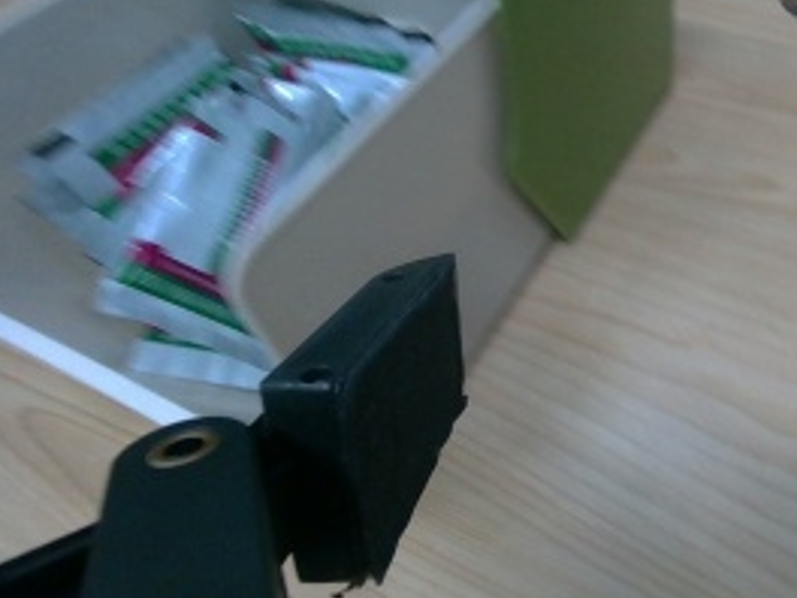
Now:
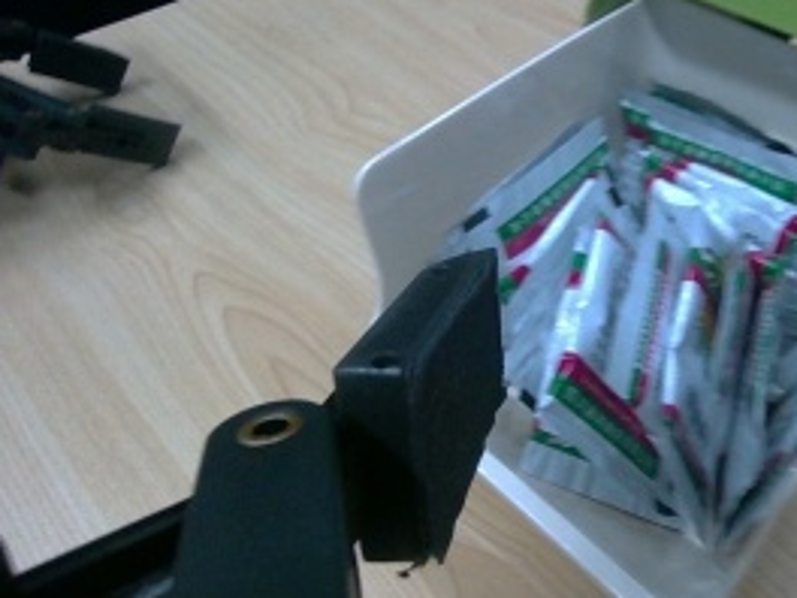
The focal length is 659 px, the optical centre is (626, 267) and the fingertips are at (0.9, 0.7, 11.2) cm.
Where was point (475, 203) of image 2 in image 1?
[44, 128]
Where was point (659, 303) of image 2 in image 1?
[261, 188]
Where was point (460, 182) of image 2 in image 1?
[23, 110]
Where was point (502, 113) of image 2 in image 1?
[65, 36]
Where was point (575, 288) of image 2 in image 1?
[166, 190]
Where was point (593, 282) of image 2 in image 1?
[181, 178]
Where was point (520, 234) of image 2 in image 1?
[127, 157]
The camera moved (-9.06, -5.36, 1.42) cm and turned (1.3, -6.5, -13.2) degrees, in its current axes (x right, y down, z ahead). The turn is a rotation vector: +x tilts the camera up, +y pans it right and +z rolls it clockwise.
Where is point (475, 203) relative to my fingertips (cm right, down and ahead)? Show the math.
Same point in image 1: (44, 128)
Lens distortion: small
With the camera's turn undone = (44, 128) rotated by (-1.3, 6.5, 13.2) degrees = (208, 45)
Disparity in x = 208 - 475 = -267 px
Pixels from centre = 208 - 626 = -418 px
Depth = (focal length * move right - pixels from centre * move ahead) / disparity = (659 * (-9.06) - (-418) * 1.42) / (-267) = (-5970.54 - (-593.56)) / (-267) = -5376.98 / (-267) = 20.1 cm
Right of the camera = (x - centre x) * depth / focal length = (475 - 626) * 20.1 / 659 = -4.6 cm
Down from the camera = (y - centre y) * depth / focal length = (203 - 267) * 20.1 / 659 = -2.0 cm
From the fingertips = (right, down, depth) - fingertips = (-4.6, -2.0, 20.1) - (0.9, 0.7, 11.2) = (-5.5, -2.7, 8.9) cm
If I closed now, would that point be between the fingertips? no
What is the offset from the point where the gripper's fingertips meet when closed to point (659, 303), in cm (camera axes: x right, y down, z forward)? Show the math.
Same point in image 1: (261, 188)
Lens distortion: small
With the camera's turn undone = (261, 188) rotated by (-1.3, 6.5, 13.2) degrees = (378, 138)
Disparity in x = 378 - 659 = -281 px
Pixels from centre = 378 - 626 = -248 px
Depth = (focal length * move right - pixels from centre * move ahead) / disparity = (659 * (-9.06) - (-248) * 1.42) / (-281) = (-5970.54 - (-352.16)) / (-281) = -5618.38 / (-281) = 20.0 cm
Right of the camera = (x - centre x) * depth / focal length = (659 - 626) * 20.0 / 659 = 1.0 cm
Down from the camera = (y - centre y) * depth / focal length = (303 - 267) * 20.0 / 659 = 1.1 cm
From the fingertips = (right, down, depth) - fingertips = (1.0, 1.1, 20.0) - (0.9, 0.7, 11.2) = (0.1, 0.4, 8.8) cm
If I closed now, would that point be between the fingertips? no
